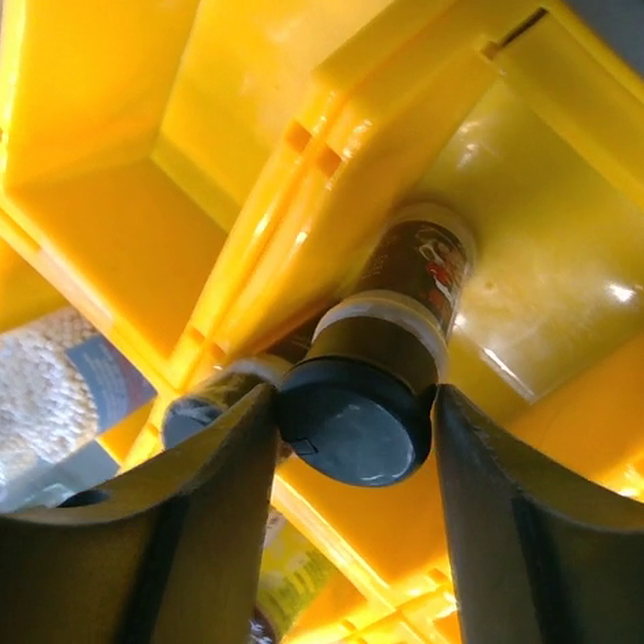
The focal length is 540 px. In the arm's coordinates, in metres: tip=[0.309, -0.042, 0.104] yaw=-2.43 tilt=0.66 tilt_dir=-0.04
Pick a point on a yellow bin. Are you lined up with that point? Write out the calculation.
Yellow bin: pixel (204, 154)
Spot straight below the gripper: (356, 394)
Error right in the picture ≈ -0.134 m
Error up in the picture ≈ 0.045 m
Picture right, in the arm's axes = (cos(yaw), sin(yaw)) = (cos(-2.43), sin(-2.43)) = (-0.757, -0.653)
Picture up, in the arm's axes = (-sin(yaw), cos(yaw)) = (0.653, -0.757)
Move = error right × picture right + error up × picture up = -0.134 × (-0.757, -0.653) + 0.045 × (0.653, -0.757) = (0.131, 0.053) m
New position = tip + move = (0.309, -0.042) + (0.131, 0.053) = (0.440, 0.011) m
Length of the move = √(0.131² + 0.053²) = 0.141 m
Lined up (within 0.02 m)? 0.141 ≥ 0.02, so no
